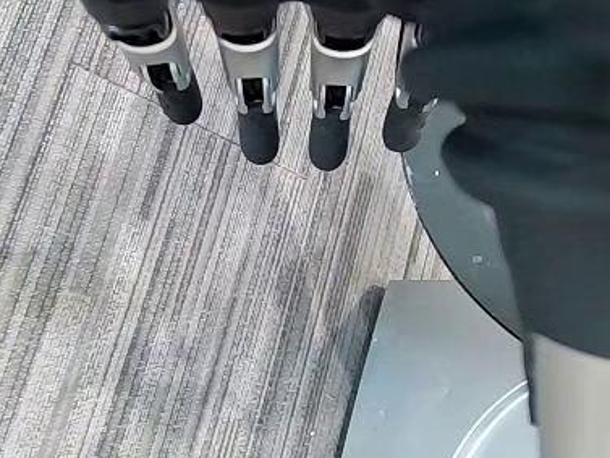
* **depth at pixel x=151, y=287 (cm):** 54.1
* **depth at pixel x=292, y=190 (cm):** 63.8
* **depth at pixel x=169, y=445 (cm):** 53.6
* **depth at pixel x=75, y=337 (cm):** 50.0
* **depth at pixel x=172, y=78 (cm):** 14.8
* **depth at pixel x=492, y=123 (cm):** 6.3
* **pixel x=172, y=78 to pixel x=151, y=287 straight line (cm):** 42.6
